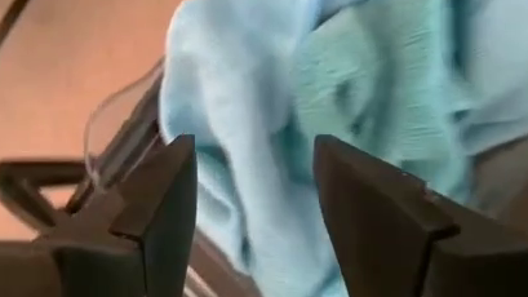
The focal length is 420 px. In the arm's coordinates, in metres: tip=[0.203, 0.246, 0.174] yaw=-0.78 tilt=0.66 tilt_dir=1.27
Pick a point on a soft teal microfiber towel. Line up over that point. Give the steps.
Soft teal microfiber towel: at (424, 56)
Spot straight below the gripper: (305, 170)
Gap right in the picture ≈ 0.050 m
Gap up in the picture ≈ 0.041 m
Picture right, in the arm's axes = (cos(yaw), sin(yaw)) = (cos(-0.78), sin(-0.78)) = (0.711, -0.703)
Picture up, in the arm's axes = (-sin(yaw), cos(yaw)) = (0.703, 0.711)
Move = gap right * picture right + gap up * picture up = 0.050 * (0.711, -0.703) + 0.041 * (0.703, 0.711) = (0.064, -0.006) m
Target = tip + move = (0.203, 0.246) + (0.064, -0.006) = (0.267, 0.240) m
Length of the move = sqrt(0.064^2 + (-0.006)^2) = 0.064 m
Lined up before the move (within 0.02 m)? 0.064 >= 0.02, so no
